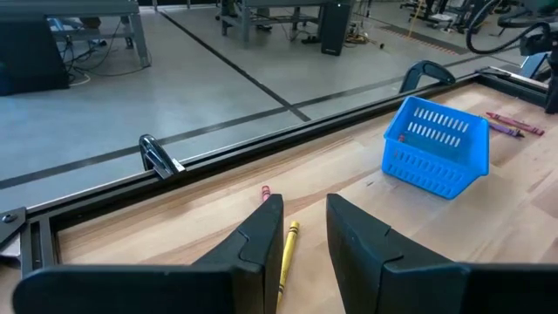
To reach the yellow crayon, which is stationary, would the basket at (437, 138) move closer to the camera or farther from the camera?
closer
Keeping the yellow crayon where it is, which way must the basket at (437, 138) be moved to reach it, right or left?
left
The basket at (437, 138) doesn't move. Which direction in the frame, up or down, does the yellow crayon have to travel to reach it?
up
